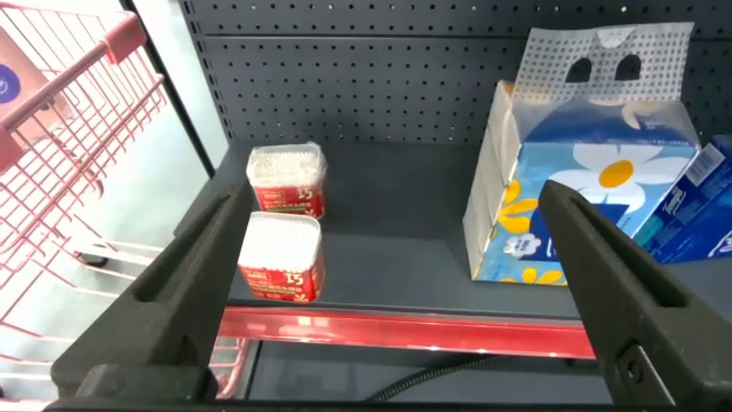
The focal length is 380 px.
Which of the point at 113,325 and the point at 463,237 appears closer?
the point at 113,325

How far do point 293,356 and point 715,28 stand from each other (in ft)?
2.755

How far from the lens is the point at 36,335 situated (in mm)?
891

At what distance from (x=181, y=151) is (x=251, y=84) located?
37.87 inches

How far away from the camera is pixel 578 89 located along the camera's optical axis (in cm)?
30.3

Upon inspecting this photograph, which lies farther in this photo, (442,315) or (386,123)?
(386,123)

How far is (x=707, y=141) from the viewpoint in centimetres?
55.6

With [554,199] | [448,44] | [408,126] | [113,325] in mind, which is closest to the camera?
[113,325]

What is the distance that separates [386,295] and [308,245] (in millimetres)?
112

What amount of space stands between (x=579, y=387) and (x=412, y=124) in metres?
0.604

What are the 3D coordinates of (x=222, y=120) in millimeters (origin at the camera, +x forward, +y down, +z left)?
(603, -137, 230)

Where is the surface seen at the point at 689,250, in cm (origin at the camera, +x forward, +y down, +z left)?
(42.8, 5.0, -36.9)

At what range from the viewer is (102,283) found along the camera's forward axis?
0.990 meters

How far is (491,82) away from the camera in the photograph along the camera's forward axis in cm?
52.0

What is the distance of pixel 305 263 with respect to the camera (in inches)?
14.27

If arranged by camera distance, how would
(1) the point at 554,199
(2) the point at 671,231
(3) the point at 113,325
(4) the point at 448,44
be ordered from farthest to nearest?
(4) the point at 448,44, (2) the point at 671,231, (1) the point at 554,199, (3) the point at 113,325

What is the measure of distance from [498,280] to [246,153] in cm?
41.9

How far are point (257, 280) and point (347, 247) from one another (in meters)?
0.122

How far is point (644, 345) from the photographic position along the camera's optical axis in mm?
78

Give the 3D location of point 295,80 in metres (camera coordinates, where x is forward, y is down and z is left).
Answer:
(0.541, -0.181, 0.101)

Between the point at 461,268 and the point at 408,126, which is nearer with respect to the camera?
the point at 461,268

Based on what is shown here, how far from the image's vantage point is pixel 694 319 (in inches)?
2.98

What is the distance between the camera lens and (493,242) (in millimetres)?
372
